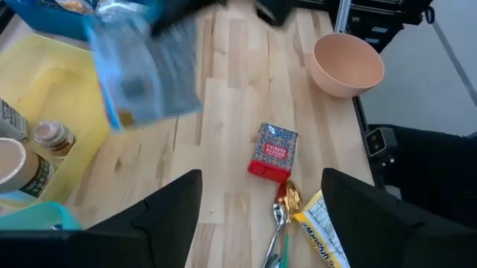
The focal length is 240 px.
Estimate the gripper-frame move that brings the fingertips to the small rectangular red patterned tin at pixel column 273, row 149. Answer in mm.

Measured from the fingertips in the gripper's own frame, the small rectangular red patterned tin at pixel column 273, row 149 lies 43 millimeters to the right, 98 millimeters down and 265 millimeters forward.

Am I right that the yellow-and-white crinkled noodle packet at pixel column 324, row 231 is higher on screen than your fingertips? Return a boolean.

False.

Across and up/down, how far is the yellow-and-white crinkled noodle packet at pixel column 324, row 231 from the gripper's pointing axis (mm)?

It's 112 millimeters to the right and 194 millimeters down.

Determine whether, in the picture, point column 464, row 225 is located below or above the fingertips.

In the picture, point column 464, row 225 is below the fingertips.

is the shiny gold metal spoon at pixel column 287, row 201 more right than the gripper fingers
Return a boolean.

True

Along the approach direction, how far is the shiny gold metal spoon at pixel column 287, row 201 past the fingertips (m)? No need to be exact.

0.23 meters ahead.

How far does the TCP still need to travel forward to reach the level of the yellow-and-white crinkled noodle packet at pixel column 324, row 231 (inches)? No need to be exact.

About 7 inches.

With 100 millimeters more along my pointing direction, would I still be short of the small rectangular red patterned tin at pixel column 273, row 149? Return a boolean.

True

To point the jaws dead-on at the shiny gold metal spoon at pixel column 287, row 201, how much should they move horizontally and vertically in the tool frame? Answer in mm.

To line the gripper up with the shiny gold metal spoon at pixel column 287, row 201 in its own frame, it should move 64 millimeters to the right and 174 millimeters down.

